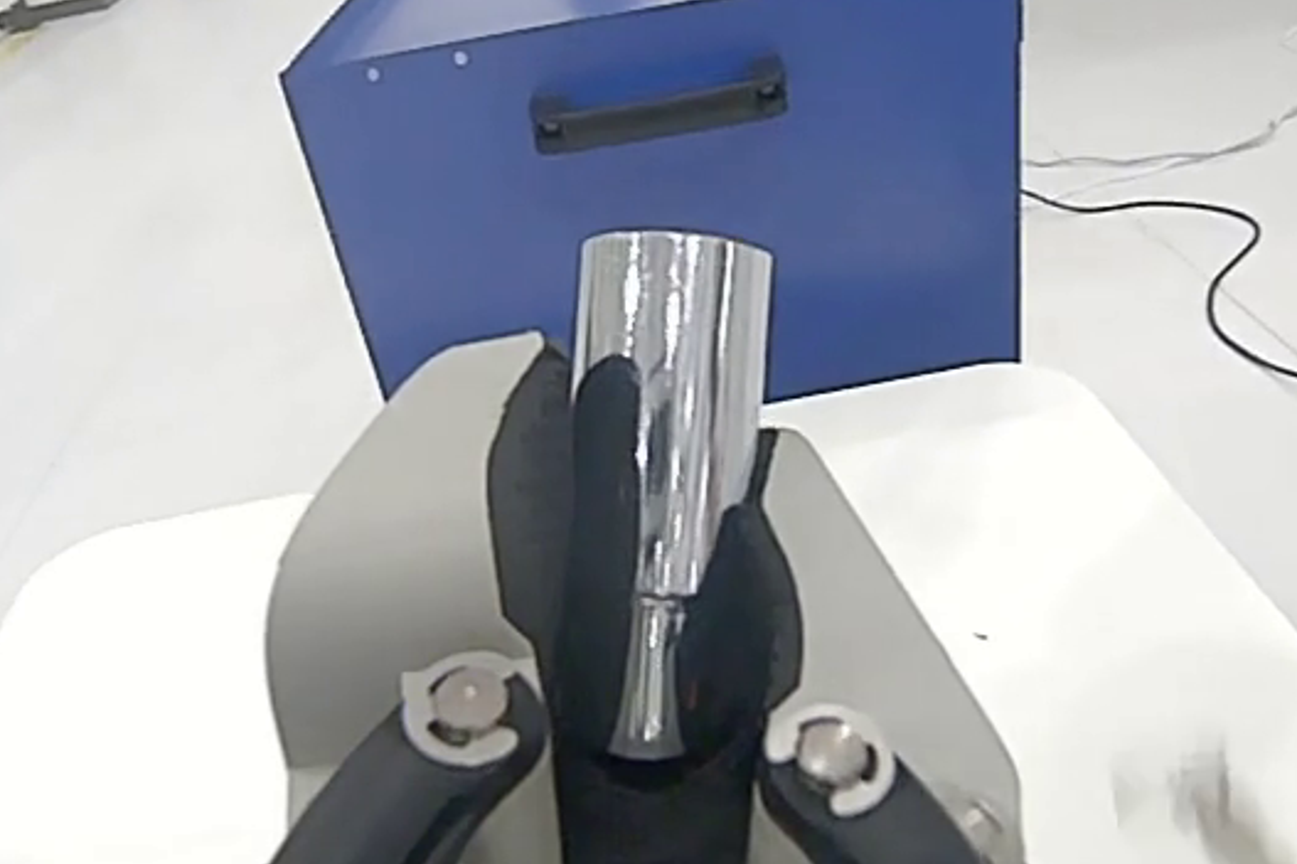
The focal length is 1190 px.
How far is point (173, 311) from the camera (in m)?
2.544
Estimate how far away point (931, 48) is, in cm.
63.6
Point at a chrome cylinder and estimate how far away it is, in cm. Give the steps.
Pixel: (675, 304)
Edges: (644, 758), (678, 232)
Apparent span = √((678 - 644)² + (758 - 232)²) = 527 px
Real span ≈ 5.3 cm
Distance from the camera = focal length × real span / apparent span = 1190 × 5.3 / 527 = 12.0 cm
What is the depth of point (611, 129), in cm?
63.5
